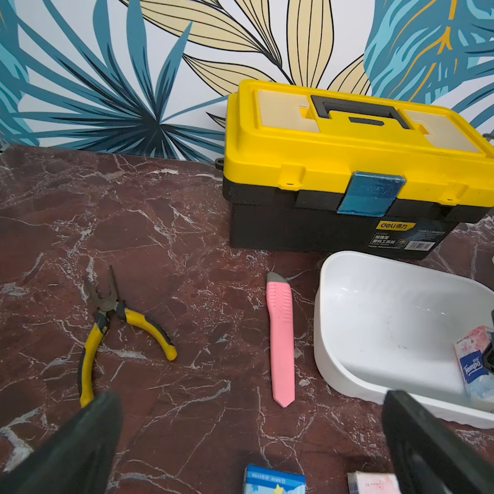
From the wrist camera, does the white plastic rounded-rectangular tub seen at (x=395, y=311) show up left or right of the gripper?
right

From the wrist camera, does the long pink plastic utility knife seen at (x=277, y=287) show up left or right of the gripper?
right

In the direction the gripper is pointing, how far off is the white plastic rounded-rectangular tub? Answer in centimeters.
about 24.8 cm

